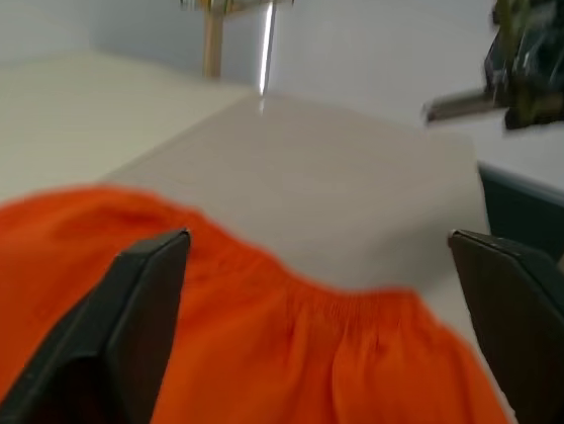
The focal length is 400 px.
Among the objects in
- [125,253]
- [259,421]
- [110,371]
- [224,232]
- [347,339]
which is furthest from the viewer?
[224,232]

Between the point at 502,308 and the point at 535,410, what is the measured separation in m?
0.019

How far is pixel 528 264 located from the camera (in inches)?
3.01

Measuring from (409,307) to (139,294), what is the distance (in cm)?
22.9

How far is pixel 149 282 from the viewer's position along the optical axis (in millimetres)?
75

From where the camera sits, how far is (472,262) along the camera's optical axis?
9.5 centimetres

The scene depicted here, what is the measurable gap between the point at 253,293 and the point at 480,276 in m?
0.187

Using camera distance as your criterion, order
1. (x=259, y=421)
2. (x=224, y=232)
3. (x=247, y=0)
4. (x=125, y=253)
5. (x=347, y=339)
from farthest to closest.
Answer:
(x=247, y=0) → (x=224, y=232) → (x=347, y=339) → (x=259, y=421) → (x=125, y=253)

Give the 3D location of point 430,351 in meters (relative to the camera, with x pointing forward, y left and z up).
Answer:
(0.232, -0.087, -0.082)

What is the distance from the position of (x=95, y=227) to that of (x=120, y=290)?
239 mm

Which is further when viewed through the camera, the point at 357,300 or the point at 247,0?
the point at 247,0

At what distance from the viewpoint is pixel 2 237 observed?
25.5cm

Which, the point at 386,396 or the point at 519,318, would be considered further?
the point at 386,396

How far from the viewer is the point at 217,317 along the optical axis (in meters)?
0.235

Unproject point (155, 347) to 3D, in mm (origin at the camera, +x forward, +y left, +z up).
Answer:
(76, 25, -26)

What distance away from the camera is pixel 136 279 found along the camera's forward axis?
0.073 m

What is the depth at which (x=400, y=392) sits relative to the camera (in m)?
0.209

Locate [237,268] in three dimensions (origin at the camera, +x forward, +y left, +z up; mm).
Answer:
(287, 33, -41)

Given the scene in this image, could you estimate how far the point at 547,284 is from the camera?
0.071 metres

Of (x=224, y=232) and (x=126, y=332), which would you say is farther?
(x=224, y=232)

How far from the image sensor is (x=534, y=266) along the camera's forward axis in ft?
0.250

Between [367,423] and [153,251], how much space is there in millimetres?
161

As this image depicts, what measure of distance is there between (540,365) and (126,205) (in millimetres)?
288
